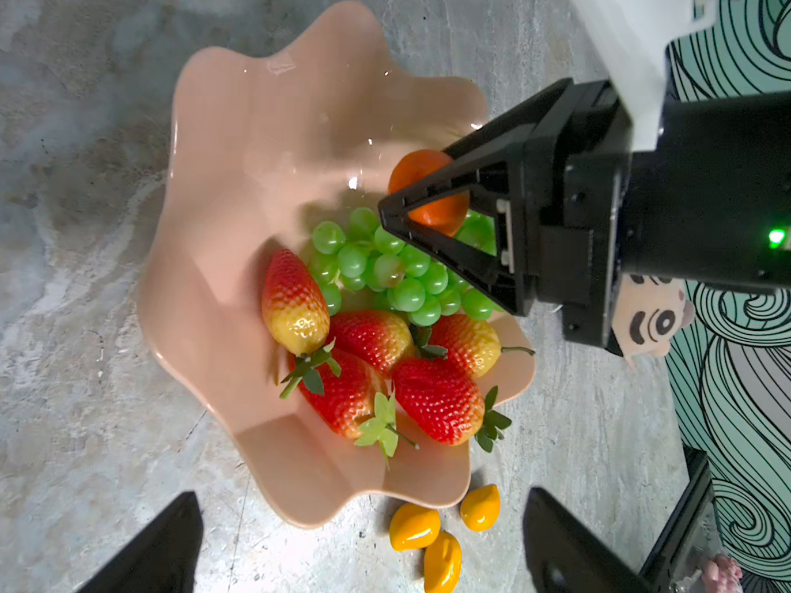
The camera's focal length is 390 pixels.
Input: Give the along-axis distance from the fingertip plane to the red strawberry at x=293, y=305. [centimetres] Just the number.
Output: 10.9
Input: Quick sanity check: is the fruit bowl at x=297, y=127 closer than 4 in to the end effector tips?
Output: Nope.
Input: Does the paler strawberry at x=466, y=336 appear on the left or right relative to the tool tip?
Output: right
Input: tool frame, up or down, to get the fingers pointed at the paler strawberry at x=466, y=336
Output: down
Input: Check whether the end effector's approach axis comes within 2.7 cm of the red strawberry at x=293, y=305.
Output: Nope.
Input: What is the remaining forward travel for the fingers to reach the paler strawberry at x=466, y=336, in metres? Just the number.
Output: 0.142
